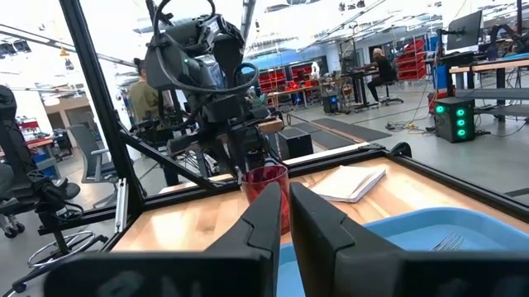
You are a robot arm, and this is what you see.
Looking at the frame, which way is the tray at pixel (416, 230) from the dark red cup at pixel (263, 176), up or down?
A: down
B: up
A
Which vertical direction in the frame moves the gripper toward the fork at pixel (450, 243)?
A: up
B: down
B
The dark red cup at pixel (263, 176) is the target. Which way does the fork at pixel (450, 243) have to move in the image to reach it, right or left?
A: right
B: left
B
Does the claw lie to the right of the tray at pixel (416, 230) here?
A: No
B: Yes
A
